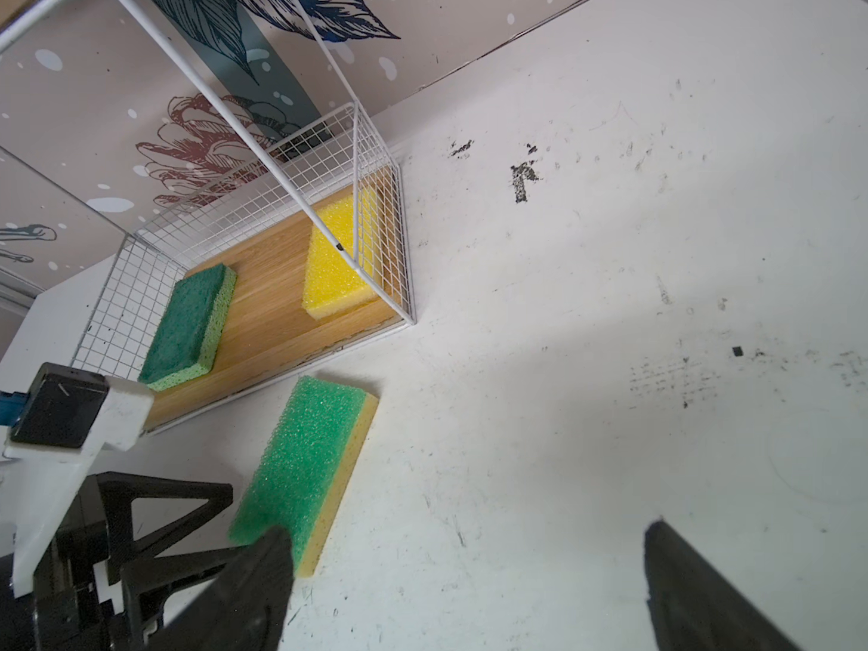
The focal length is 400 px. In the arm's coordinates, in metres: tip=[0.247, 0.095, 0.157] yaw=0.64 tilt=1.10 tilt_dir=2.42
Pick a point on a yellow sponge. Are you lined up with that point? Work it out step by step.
Yellow sponge: pixel (335, 290)
Where the gripper would land if it went straight down: (570, 573)
Error right in the picture ≈ -0.161 m
Error up in the picture ≈ 0.192 m
Picture right, in the arm's axes = (cos(yaw), sin(yaw)) = (cos(0.64), sin(0.64)) = (0.802, 0.597)
Picture up, in the arm's axes = (-sin(yaw), cos(yaw)) = (-0.597, 0.802)
Move = error right · picture right + error up · picture up = -0.161 · (0.802, 0.597) + 0.192 · (-0.597, 0.802) = (-0.244, 0.058) m
Goal = tip + move = (0.247, 0.095) + (-0.244, 0.058) = (0.003, 0.153) m
Length of the move = √((-0.244)² + 0.058²) = 0.251 m
Lined up (within 0.02 m)? 0.251 ≥ 0.02, so no
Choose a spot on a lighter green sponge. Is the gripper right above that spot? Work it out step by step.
Lighter green sponge: pixel (292, 496)
Where the gripper would land if it went straight down: (570, 573)
Error right in the picture ≈ -0.179 m
Error up in the picture ≈ 0.045 m
Picture right, in the arm's axes = (cos(yaw), sin(yaw)) = (cos(0.64), sin(0.64)) = (0.802, 0.597)
Picture up, in the arm's axes = (-sin(yaw), cos(yaw)) = (-0.597, 0.802)
Move = error right · picture right + error up · picture up = -0.179 · (0.802, 0.597) + 0.045 · (-0.597, 0.802) = (-0.170, -0.071) m
Goal = tip + move = (0.247, 0.095) + (-0.170, -0.071) = (0.077, 0.024) m
Length of the move = √((-0.170)² + (-0.071)²) = 0.184 m
Lined up (within 0.02 m)? 0.184 ≥ 0.02, so no
